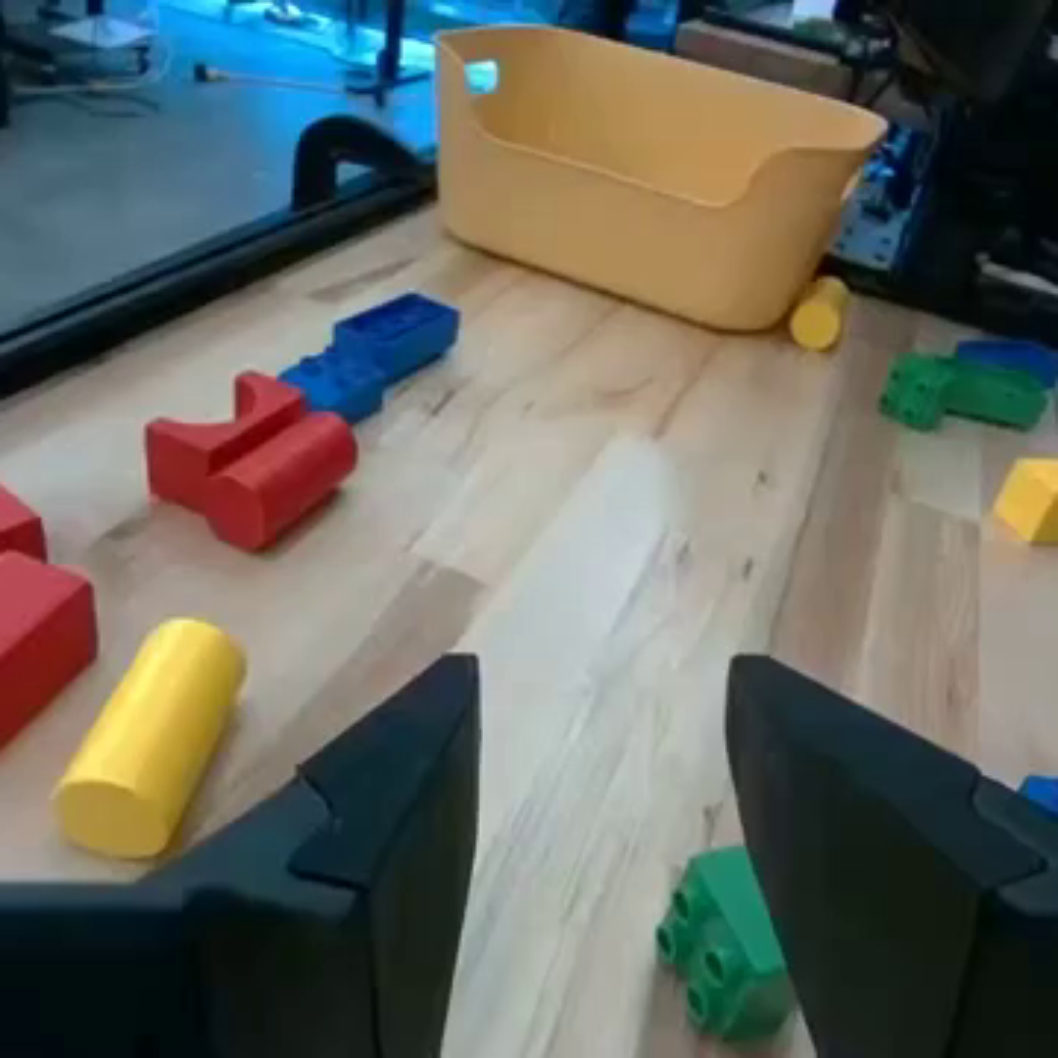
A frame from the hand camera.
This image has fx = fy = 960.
Operator: If the photo were rotated 180 degrees, which side of the green block near (718, 944) would the yellow block near (142, 759) be on, right or left?
Robot: right
Operator: Moving a pointer rightward across the image, is the green block near (718, 944) reached after the yellow block near (142, 759)?
Robot: yes
Operator: Ranking the objects by how close they appear to the image's bottom edge, closest first, does the green block near (718, 944) rank above the yellow block near (142, 759)?
Robot: yes
